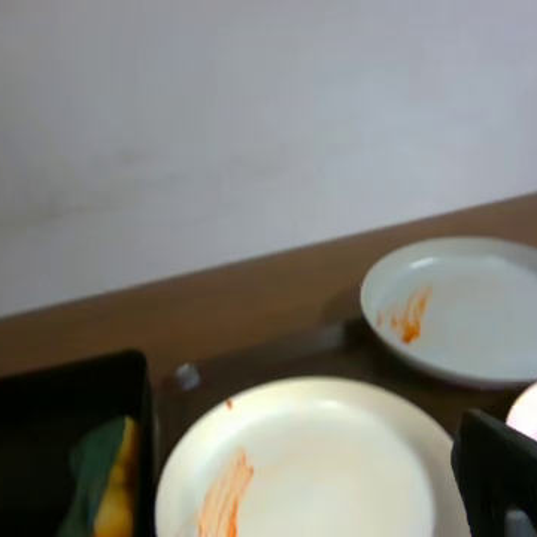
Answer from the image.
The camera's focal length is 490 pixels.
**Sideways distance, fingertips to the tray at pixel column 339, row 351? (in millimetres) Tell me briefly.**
107mm to the right, more or less.

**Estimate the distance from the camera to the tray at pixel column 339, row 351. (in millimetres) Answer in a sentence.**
The tray at pixel column 339, row 351 sits about 431mm away.

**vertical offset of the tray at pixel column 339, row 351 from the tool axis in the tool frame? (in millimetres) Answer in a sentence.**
Shift 183mm down.

